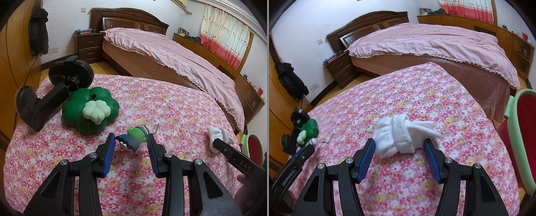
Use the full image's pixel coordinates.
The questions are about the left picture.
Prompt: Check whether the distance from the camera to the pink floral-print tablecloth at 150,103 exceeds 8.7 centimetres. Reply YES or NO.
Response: YES

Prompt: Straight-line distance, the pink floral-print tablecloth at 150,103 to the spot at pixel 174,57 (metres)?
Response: 0.823 metres

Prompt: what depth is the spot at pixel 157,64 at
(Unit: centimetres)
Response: 77.8 centimetres

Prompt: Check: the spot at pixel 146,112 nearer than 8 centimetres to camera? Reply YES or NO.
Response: NO

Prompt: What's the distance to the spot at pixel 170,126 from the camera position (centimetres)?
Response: 17.5 centimetres

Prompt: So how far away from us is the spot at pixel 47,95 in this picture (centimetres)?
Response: 12.0 centimetres

